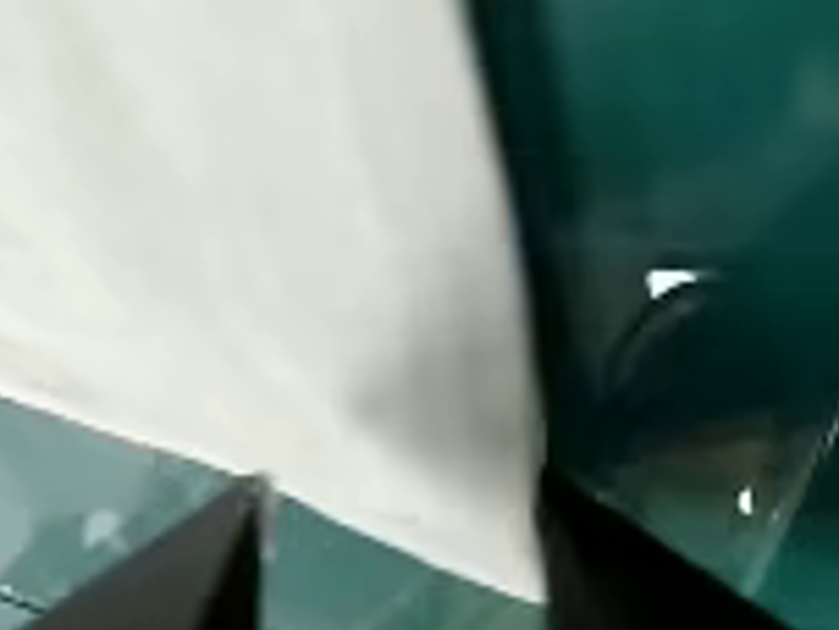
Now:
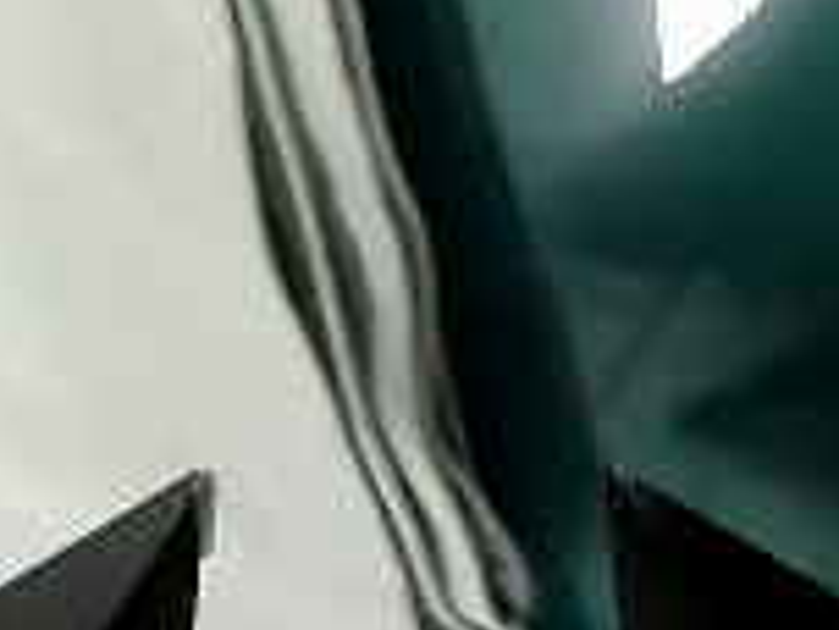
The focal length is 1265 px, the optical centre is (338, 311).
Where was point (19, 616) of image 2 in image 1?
on the gripper
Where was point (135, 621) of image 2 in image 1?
on the gripper
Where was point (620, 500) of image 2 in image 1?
on the gripper
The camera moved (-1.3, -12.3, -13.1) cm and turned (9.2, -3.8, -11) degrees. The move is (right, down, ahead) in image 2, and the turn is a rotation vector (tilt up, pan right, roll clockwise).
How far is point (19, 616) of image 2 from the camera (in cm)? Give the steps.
In image 1: it moves with the camera, so can't triangulate
Depth by eye ≈ 12.2 cm
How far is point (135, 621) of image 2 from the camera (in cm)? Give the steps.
In image 1: it moves with the camera, so can't triangulate
Depth by eye ≈ 13.6 cm
